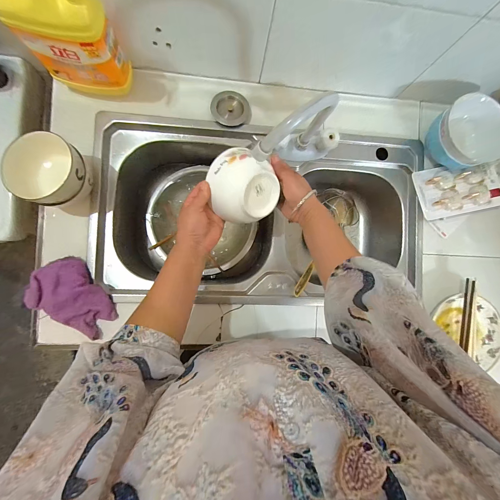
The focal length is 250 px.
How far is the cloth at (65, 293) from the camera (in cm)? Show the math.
Opposite edges: (31, 273), (118, 316)
True span ≈ 19.4 cm
Span in pixels = √((118 - 31)² + (316 - 273)²) = 97 px
Distance from the camera = focal length · true span / span in pixels = 250 · 19.4 / 97 = 50.0 cm
